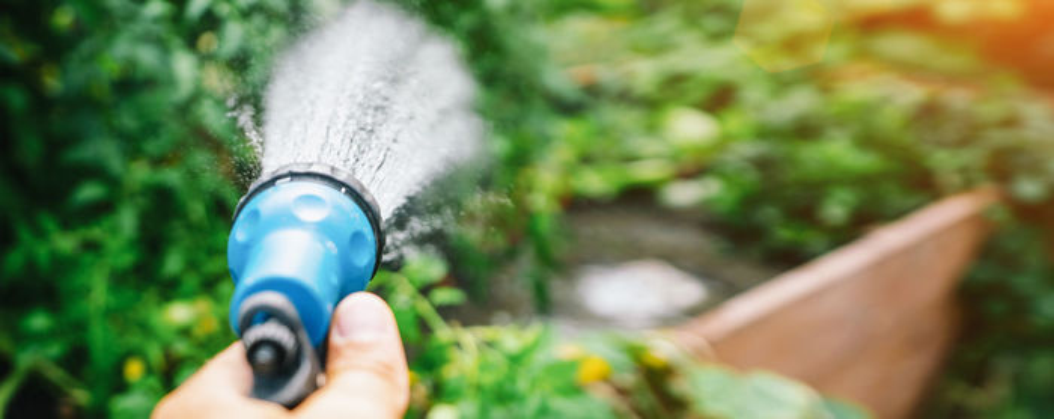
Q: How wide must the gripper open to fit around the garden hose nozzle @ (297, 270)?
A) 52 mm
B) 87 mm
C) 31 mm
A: A
